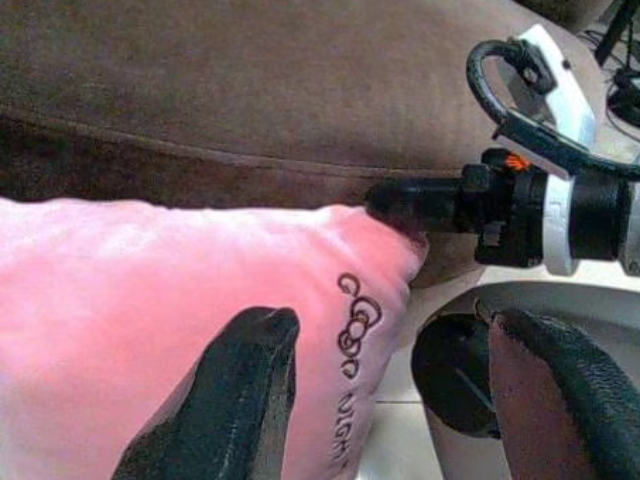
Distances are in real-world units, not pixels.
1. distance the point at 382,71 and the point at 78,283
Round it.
22cm
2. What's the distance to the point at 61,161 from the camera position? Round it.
34cm
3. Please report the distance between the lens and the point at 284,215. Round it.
34cm
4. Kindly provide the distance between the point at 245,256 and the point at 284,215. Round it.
4cm
